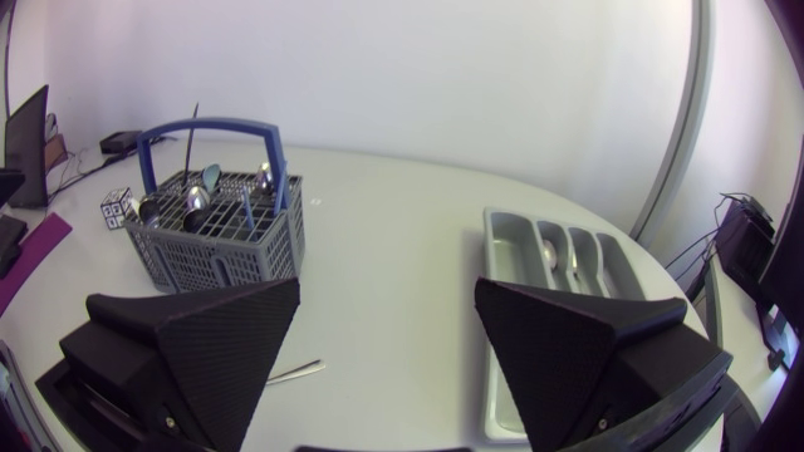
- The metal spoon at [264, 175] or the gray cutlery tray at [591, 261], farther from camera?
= gray cutlery tray
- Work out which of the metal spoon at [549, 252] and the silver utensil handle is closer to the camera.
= silver utensil handle
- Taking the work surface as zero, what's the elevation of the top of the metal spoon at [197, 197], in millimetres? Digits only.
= 150
